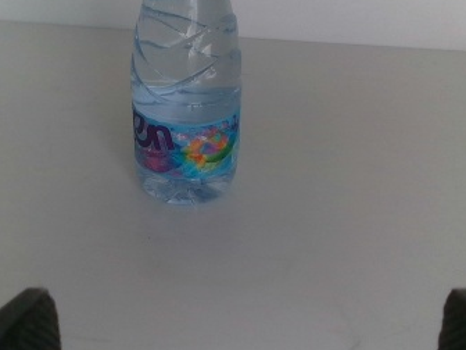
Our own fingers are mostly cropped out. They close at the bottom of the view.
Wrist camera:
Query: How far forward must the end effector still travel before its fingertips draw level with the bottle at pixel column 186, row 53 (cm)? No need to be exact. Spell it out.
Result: twenty-four centimetres
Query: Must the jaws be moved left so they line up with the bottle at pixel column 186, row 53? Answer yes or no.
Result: yes
